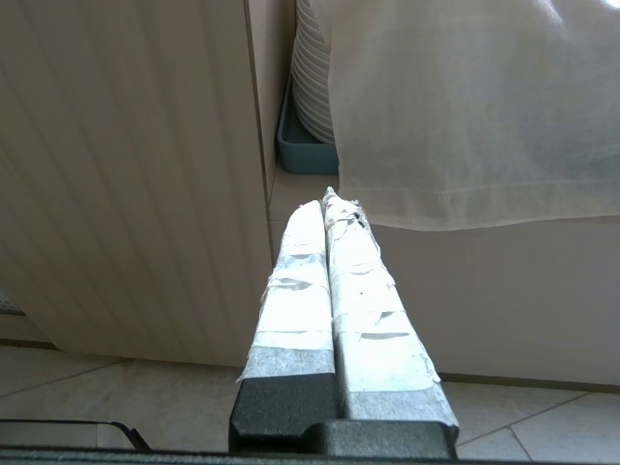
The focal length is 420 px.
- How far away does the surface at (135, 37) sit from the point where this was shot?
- The camera is 29.4 centimeters from the surface at (135, 37).
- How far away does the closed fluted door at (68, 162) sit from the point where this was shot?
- The camera is 38.9 centimeters from the closed fluted door at (68, 162).
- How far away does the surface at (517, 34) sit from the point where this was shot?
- The camera is 36.4 centimeters from the surface at (517, 34).
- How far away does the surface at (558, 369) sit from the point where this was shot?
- The camera is 67.1 centimeters from the surface at (558, 369).
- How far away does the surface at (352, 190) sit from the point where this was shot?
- The camera is 44.8 centimeters from the surface at (352, 190).
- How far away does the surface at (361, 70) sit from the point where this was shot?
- The camera is 38.4 centimeters from the surface at (361, 70).
